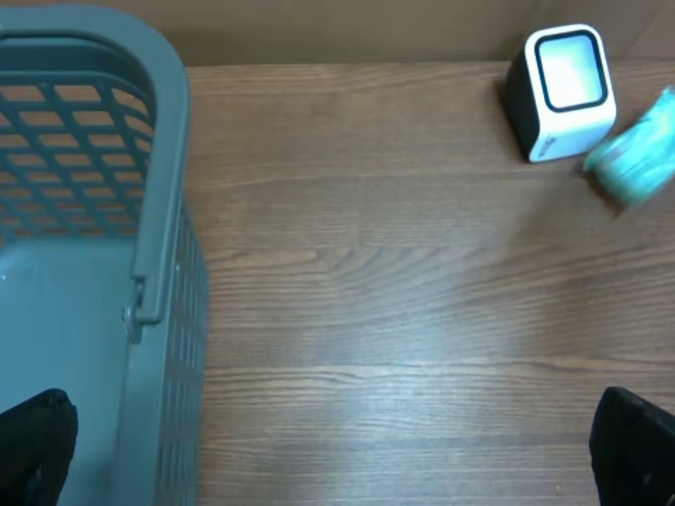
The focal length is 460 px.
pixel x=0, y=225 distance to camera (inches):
17.0
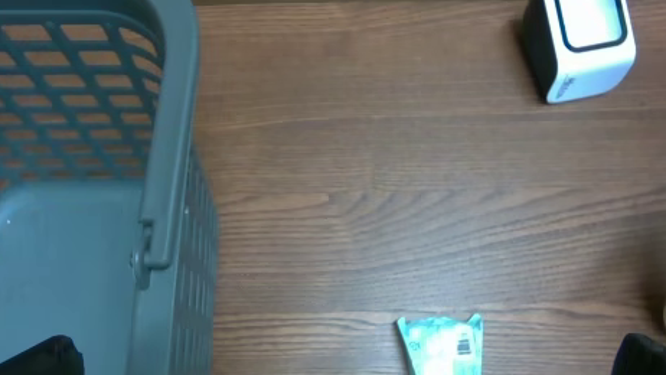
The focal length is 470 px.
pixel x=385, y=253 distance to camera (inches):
18.6
